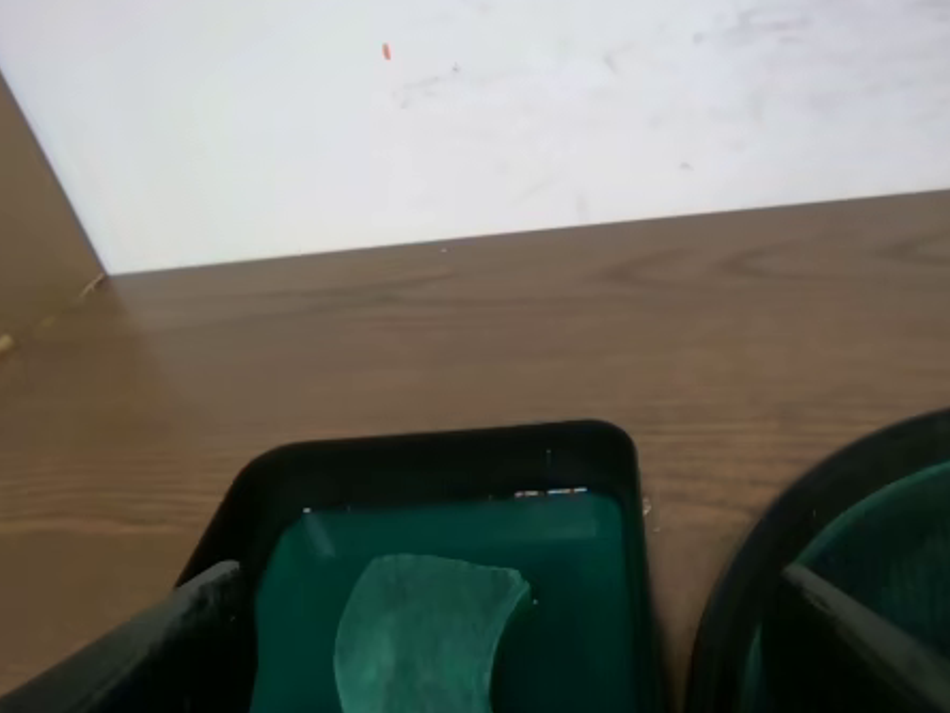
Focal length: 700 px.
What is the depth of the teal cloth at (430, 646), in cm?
26.2
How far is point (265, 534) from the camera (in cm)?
33.9
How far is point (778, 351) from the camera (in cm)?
40.8
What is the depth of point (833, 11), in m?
0.495
